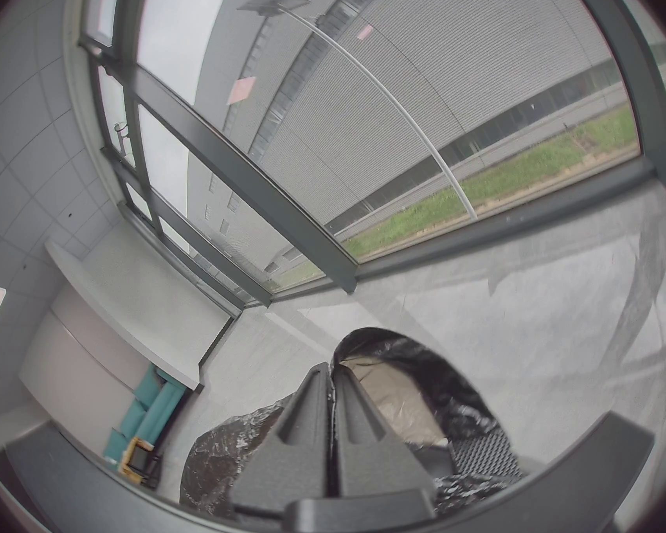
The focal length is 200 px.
### how far away is point (453,336) from the camera in this shot
(Unit: mm)
549 mm

### Estimate the distance from the camera to point (281,161). (Unit: mm)
848 mm

### Who's farther from the camera here, point (462,319) or point (290,179)?
point (290,179)

### please estimate depth for point (325,132)
(Unit: mm)
682 mm

### depth of point (475,329)
(Unit: mm)
506 mm

### What's the camera depth reading for point (294,184)? (Unit: mm)
921 mm

